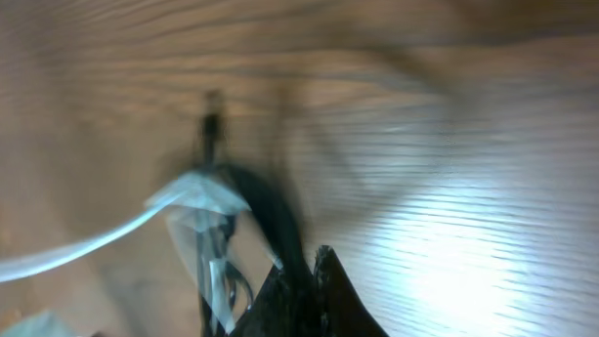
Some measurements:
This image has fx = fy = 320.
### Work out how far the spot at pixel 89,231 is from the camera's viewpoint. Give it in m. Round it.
0.41

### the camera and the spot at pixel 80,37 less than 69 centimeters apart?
yep

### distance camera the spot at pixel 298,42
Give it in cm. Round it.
17

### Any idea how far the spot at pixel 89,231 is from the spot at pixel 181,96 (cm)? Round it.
29

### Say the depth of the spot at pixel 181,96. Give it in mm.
233

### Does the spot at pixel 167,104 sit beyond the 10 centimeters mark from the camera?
yep

